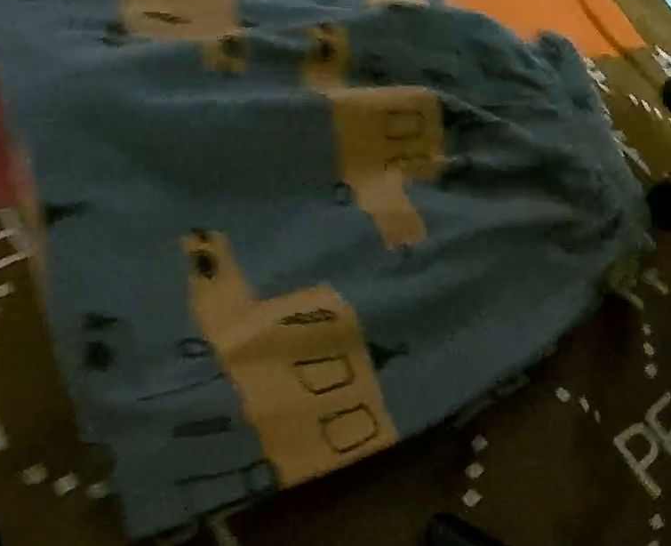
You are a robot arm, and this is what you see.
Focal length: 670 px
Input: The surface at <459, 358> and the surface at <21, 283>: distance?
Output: About 13 centimeters, straight-line.
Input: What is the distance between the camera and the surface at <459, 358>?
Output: Around 20 centimeters.
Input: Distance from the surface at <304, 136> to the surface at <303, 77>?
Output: About 3 centimeters.
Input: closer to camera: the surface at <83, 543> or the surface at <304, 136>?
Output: the surface at <83, 543>
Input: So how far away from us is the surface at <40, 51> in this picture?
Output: It's about 19 centimeters away.
